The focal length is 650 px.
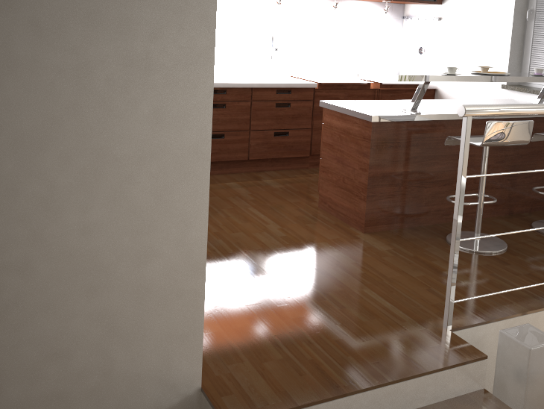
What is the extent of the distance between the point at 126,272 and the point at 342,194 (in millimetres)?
2459

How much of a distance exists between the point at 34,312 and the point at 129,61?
0.86m

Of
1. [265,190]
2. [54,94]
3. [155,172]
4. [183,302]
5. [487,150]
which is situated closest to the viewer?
[54,94]

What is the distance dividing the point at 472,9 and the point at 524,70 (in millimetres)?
790

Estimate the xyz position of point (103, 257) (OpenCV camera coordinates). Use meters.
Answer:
(-0.56, 0.17, 2.27)

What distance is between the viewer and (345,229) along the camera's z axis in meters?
4.42

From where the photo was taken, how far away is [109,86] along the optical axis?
2.11m

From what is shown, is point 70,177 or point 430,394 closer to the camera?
point 70,177

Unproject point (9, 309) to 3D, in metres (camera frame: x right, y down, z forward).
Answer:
(-0.83, 0.32, 2.19)

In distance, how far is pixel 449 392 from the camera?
284 centimetres

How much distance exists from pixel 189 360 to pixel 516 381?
1.48m

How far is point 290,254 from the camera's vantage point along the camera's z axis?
12.9ft

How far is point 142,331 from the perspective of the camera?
7.92ft

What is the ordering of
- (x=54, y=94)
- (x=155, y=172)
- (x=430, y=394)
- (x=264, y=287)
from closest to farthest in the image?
1. (x=54, y=94)
2. (x=155, y=172)
3. (x=430, y=394)
4. (x=264, y=287)

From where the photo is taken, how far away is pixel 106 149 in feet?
7.11

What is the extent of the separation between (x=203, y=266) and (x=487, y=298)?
173cm

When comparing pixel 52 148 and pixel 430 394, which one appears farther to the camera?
pixel 430 394

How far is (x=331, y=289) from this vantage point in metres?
3.48

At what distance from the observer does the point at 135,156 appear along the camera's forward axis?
2.22m

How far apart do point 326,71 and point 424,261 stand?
3131mm

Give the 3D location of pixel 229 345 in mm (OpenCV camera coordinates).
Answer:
(-174, 587, 2887)

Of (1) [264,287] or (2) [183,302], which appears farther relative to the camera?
(1) [264,287]

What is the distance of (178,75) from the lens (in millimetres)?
2198
